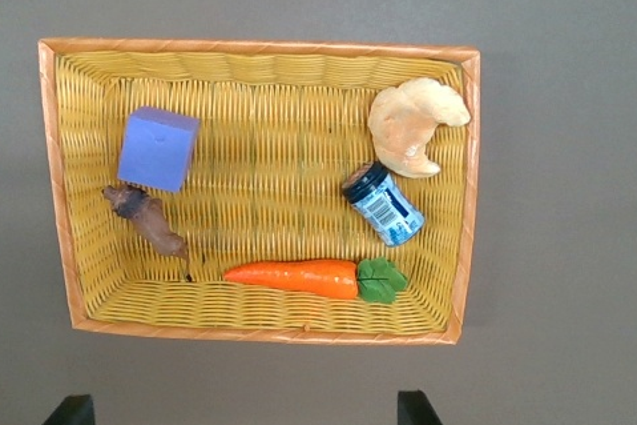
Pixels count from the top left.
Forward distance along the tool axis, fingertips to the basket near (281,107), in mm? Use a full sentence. The gripper's remaining advance to be level with the basket near (281,107) is 370 millimetres.
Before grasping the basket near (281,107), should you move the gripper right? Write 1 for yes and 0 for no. 1
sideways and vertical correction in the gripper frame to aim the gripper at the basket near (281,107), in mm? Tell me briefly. The gripper should go 13 millimetres right and 123 millimetres up.
